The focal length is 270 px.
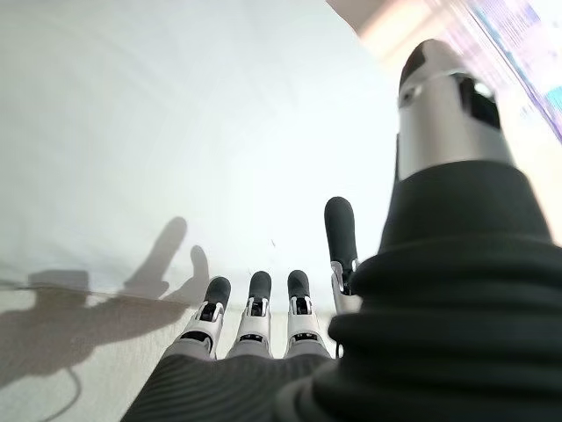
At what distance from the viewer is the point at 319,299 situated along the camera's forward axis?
0.322m

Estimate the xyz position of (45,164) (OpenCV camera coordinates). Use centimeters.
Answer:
(-18.6, -4.1, 21.7)

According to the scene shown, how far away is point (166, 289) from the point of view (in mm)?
241

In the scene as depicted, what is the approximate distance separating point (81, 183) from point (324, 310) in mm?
279

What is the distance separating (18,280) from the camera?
0.703 ft

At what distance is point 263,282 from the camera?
150mm

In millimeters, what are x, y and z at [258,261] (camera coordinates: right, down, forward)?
(-18, 49, 285)

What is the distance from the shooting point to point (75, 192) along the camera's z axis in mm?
222

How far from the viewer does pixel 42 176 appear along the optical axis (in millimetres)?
217

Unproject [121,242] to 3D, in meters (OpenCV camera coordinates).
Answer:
(-0.131, 0.023, 0.229)

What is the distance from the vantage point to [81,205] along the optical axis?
222 millimetres

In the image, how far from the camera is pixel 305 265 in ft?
1.050

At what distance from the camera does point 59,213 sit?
0.219 metres
